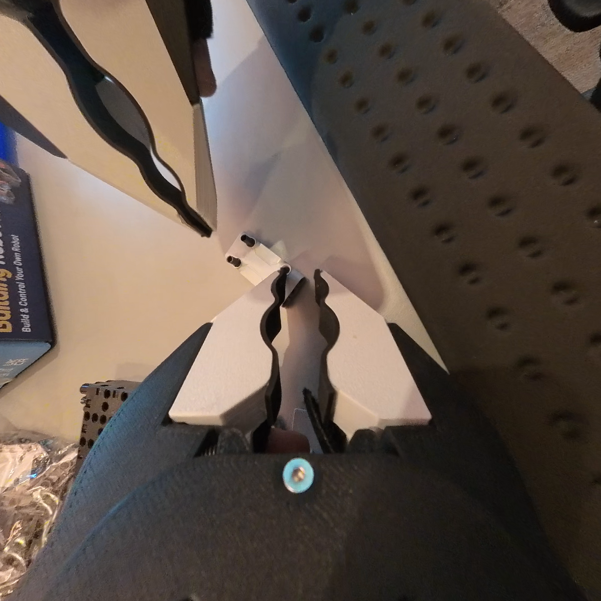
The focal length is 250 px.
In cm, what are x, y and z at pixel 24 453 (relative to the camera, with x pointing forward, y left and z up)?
(19.9, 21.7, -12.0)

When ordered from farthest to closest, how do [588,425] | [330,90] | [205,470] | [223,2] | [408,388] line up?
[223,2] → [330,90] → [588,425] → [408,388] → [205,470]

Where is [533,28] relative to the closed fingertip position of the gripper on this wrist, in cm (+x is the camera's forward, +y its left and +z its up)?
(63.2, -72.4, 83.0)

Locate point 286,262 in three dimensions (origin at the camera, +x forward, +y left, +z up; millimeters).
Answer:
(164, 9, 25)

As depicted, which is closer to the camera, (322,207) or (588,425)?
(588,425)

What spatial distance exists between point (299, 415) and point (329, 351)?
0.266 ft

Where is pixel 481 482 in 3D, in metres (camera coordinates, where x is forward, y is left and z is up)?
(0.052, -0.037, -0.037)

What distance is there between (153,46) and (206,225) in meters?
0.074

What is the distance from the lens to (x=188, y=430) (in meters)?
0.061

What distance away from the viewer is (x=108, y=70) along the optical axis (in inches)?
3.36

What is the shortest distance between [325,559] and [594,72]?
1.274 metres

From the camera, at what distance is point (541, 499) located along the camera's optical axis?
9.7cm

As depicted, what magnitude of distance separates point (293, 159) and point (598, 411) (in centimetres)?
19.5

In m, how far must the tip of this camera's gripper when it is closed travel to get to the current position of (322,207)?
0.047

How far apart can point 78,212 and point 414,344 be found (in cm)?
32.4

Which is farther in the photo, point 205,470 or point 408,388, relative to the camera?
point 408,388

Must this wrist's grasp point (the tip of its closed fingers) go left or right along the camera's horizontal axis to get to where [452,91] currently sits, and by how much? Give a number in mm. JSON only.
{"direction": "right", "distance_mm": 75}

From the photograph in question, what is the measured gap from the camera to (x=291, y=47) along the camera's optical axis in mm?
167

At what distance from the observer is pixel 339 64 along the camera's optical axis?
149 mm

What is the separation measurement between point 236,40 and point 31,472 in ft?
1.241

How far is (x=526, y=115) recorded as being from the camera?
111mm

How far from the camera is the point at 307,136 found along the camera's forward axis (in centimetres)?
17.3

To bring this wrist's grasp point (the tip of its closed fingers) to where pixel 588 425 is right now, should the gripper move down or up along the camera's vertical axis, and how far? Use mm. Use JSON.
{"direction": "down", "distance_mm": 60}

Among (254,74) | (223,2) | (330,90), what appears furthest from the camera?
(223,2)

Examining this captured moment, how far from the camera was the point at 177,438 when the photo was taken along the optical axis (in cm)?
5.9

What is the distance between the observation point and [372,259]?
0.145 m
